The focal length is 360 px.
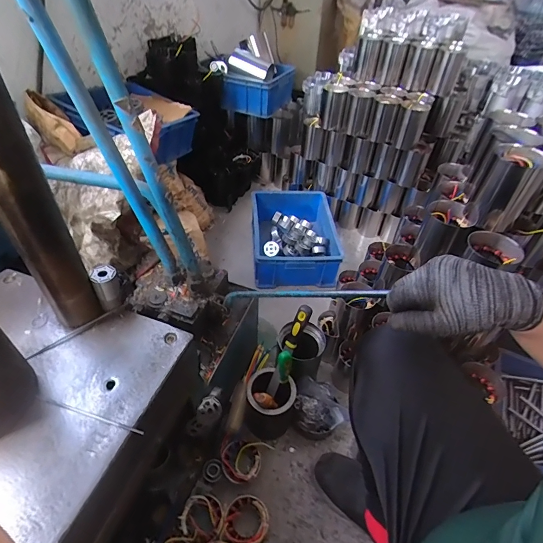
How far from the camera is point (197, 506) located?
72.6 cm

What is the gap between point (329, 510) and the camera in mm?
771

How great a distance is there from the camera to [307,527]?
2.463 feet

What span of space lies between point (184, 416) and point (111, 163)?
45.9 cm

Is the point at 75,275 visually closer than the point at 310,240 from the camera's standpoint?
Yes

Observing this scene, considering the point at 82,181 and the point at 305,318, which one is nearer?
the point at 82,181

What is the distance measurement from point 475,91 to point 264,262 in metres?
0.986

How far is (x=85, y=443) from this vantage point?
43.3 cm

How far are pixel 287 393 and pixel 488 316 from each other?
20.52 inches

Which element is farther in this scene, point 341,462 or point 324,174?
point 324,174

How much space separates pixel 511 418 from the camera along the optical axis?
85.0cm

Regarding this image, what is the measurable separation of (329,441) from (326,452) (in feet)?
0.132

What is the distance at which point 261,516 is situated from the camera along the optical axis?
0.728 meters

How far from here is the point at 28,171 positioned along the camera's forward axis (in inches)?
15.68

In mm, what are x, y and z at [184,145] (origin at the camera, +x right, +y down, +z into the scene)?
(-328, -476, 1340)

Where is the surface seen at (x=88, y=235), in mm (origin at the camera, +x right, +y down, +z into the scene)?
(-367, -72, 714)

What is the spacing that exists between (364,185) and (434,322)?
3.624 feet

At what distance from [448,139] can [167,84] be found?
104.5cm

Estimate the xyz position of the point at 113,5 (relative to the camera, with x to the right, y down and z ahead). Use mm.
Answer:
(-518, -868, 1163)

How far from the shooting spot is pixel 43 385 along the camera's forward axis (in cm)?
48.4

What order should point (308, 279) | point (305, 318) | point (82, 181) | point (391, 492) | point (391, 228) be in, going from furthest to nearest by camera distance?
1. point (391, 228)
2. point (308, 279)
3. point (305, 318)
4. point (82, 181)
5. point (391, 492)

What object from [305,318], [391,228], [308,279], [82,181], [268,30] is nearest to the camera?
[82,181]

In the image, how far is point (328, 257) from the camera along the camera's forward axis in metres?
1.154
